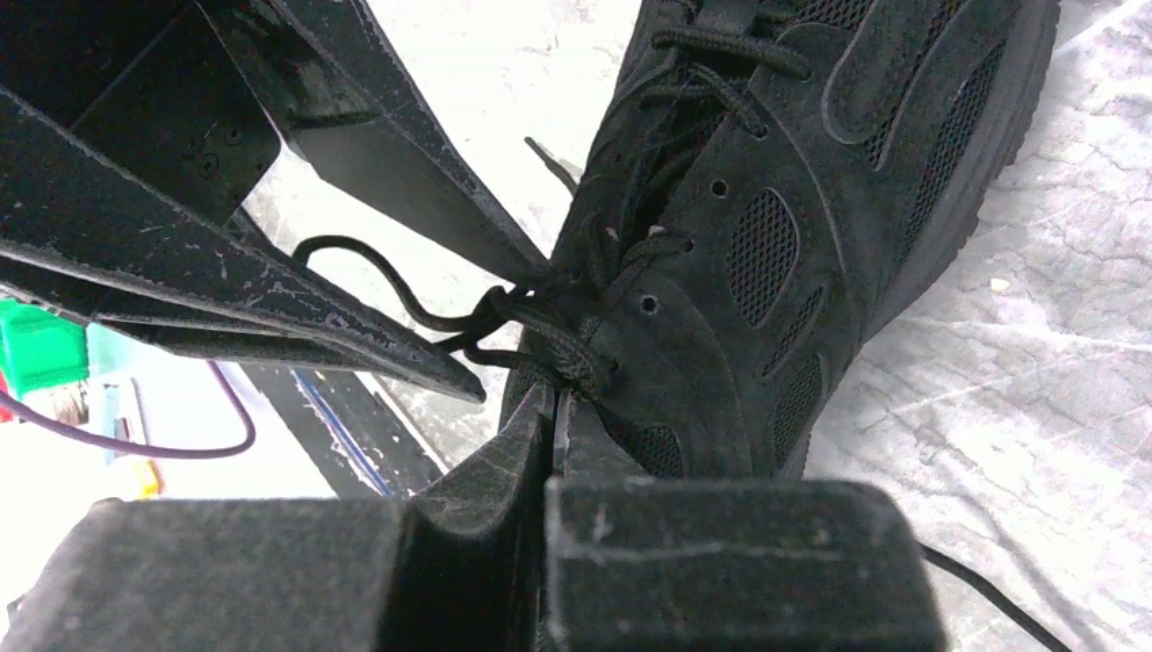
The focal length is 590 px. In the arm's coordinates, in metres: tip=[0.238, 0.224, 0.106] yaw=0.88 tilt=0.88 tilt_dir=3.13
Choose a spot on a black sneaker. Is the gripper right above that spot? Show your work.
Black sneaker: at (814, 128)
Going straight down, the gripper lands at: (726, 326)
Offset right in the image ≈ 0.047 m
Offset up in the image ≈ 0.065 m
Image right, in the arm's axes = (cos(yaw), sin(yaw)) = (cos(0.88), sin(0.88)) = (0.637, 0.771)
Image up, in the arm's axes = (-sin(yaw), cos(yaw)) = (-0.771, 0.637)
Move = offset right × image right + offset up × image up = 0.047 × (0.637, 0.771) + 0.065 × (-0.771, 0.637) = (-0.020, 0.078) m
Goal = tip + move = (0.238, 0.224) + (-0.020, 0.078) = (0.218, 0.302) m
Distance to move = √((-0.020)² + 0.078²) = 0.081 m
Lined up (within 0.02 m)? 0.081 ≥ 0.02, so no
